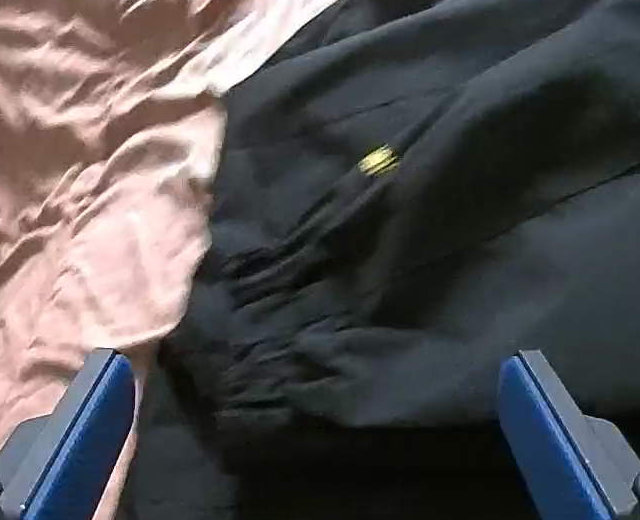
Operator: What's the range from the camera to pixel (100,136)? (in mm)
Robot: Around 589 millimeters.
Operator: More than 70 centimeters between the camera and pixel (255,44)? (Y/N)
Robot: N.
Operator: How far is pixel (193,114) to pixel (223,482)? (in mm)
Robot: roughly 319 millimeters
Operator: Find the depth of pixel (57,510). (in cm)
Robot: It's roughly 7.6 centimeters from the lens.
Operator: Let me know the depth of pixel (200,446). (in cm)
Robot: Maybe 26.3 centimeters.
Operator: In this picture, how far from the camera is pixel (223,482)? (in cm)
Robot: I'd say 24.5 centimeters.
